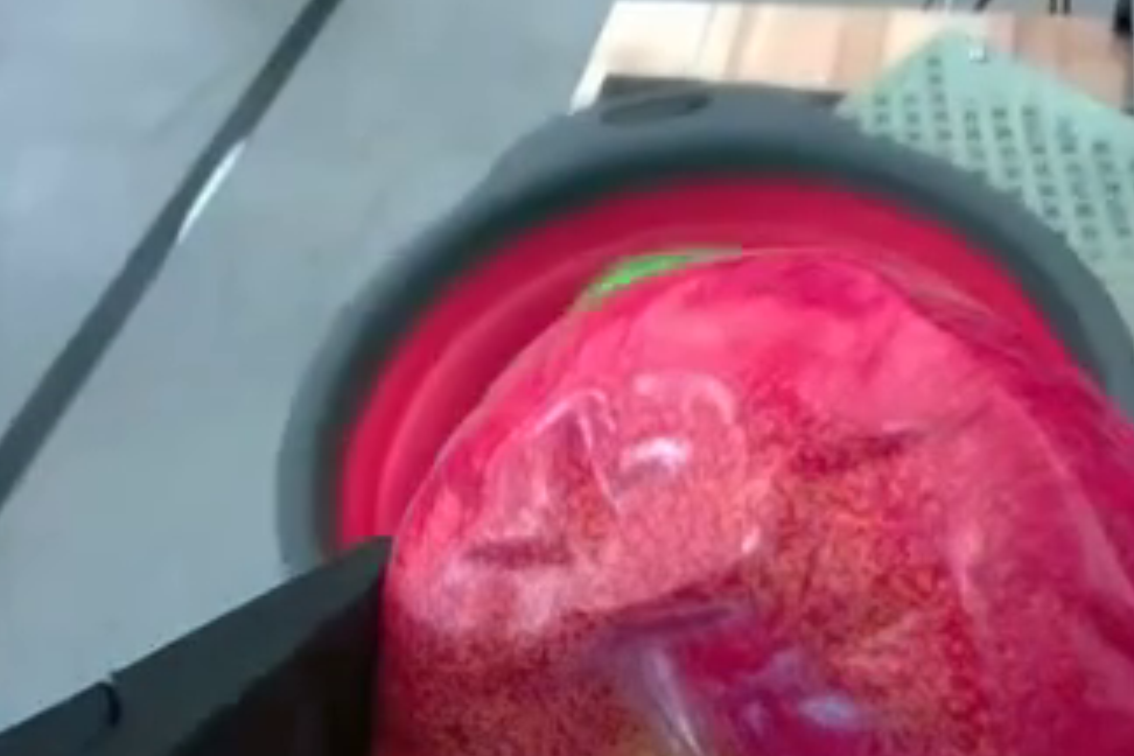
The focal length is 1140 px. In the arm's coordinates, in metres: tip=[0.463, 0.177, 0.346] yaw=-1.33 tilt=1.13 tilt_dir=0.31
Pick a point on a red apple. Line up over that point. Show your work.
Red apple: at (813, 642)
Where the gripper would land: (801, 589)
Error right in the picture ≈ 0.002 m
Error up in the picture ≈ -0.021 m
Picture right, in the arm's axes = (cos(yaw), sin(yaw)) = (cos(-1.33), sin(-1.33)) = (0.238, -0.971)
Picture up, in the arm's axes = (-sin(yaw), cos(yaw)) = (0.971, 0.238)
Move = error right * picture right + error up * picture up = 0.002 * (0.238, -0.971) + (-0.021) * (0.971, 0.238) = (-0.020, -0.007) m
Target = tip + move = (0.463, 0.177) + (-0.020, -0.007) = (0.443, 0.170) m
Distance to move = sqrt((-0.020)^2 + (-0.007)^2) = 0.021 m
Lined up before the move (within 0.02 m)? 0.021 >= 0.02, so no
